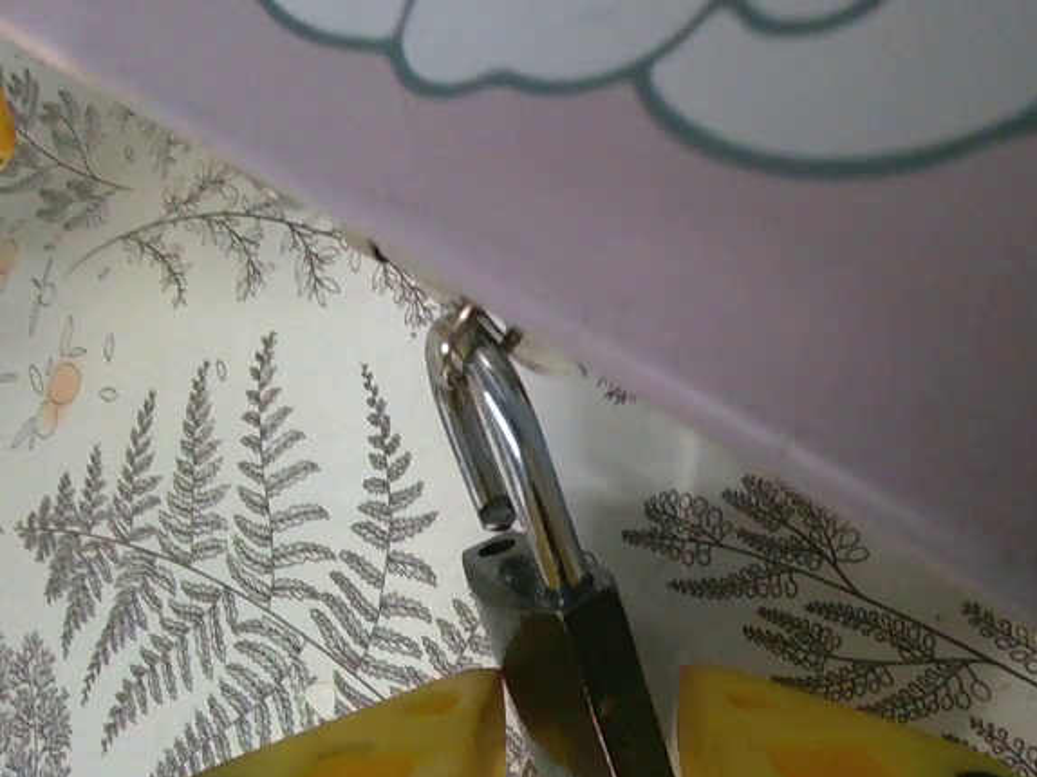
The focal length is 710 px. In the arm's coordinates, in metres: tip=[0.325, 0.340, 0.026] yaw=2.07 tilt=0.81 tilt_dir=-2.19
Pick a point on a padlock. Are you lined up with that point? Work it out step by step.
Padlock: pixel (575, 678)
Spot straight below the gripper: (592, 701)
Offset right in the image ≈ 0.003 m
Offset up in the image ≈ 0.004 m
Image right, in the arm's axes = (cos(yaw), sin(yaw)) = (cos(2.07), sin(2.07)) = (-0.479, 0.878)
Image up, in the arm's axes = (-sin(yaw), cos(yaw)) = (-0.878, -0.479)
Move = offset right * image right + offset up * image up = 0.003 * (-0.479, 0.878) + 0.004 * (-0.878, -0.479) = (-0.005, 0.001) m
Goal = tip + move = (0.325, 0.340) + (-0.005, 0.001) = (0.320, 0.341) m
Distance to move = sqrt((-0.005)^2 + 0.001^2) = 0.005 m
Lined up (within 0.02 m)? 0.005 < 0.02, so yes
